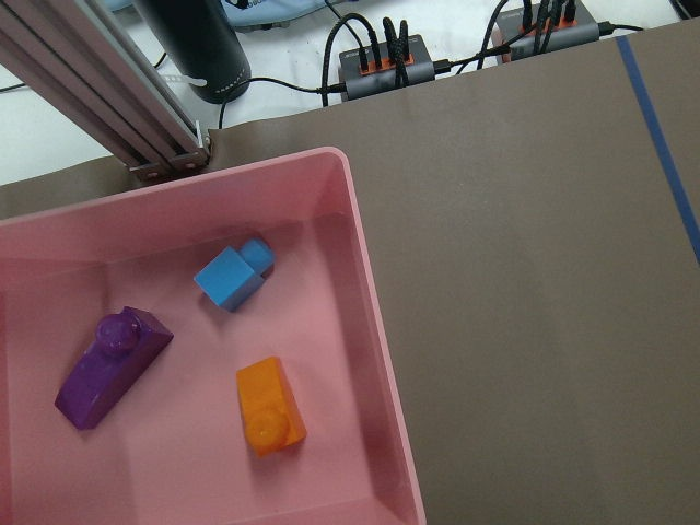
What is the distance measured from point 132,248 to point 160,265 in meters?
0.026

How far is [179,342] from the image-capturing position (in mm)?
411

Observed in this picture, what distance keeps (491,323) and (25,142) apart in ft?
1.857

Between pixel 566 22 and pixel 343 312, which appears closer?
pixel 343 312

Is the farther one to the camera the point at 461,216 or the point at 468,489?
the point at 461,216

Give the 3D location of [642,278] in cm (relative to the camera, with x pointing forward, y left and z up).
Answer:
(39.3, -22.6, -1.4)

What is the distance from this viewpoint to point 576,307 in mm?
391

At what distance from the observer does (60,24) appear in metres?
0.269

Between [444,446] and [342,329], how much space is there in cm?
11.6

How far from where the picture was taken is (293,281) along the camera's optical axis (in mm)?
414

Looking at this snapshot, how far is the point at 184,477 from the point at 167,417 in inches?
1.85

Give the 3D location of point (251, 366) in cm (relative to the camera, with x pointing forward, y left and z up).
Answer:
(37.8, 7.5, -7.9)

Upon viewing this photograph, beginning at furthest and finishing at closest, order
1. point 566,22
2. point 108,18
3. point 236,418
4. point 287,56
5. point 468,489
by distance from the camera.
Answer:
point 287,56 > point 566,22 > point 236,418 > point 468,489 > point 108,18

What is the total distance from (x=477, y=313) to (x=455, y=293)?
0.023 m

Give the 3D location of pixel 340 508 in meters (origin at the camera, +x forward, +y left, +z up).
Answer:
(0.365, 0.008, -0.178)

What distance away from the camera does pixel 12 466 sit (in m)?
0.399

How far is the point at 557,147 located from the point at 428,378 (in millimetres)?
221

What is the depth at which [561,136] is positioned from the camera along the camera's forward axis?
425 millimetres

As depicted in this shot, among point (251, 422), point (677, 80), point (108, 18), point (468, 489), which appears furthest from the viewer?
point (677, 80)

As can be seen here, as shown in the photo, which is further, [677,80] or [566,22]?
[566,22]

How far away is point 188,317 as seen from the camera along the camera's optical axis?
1.361 ft

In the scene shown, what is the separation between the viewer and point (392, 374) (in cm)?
29.3

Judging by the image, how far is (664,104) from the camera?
424mm
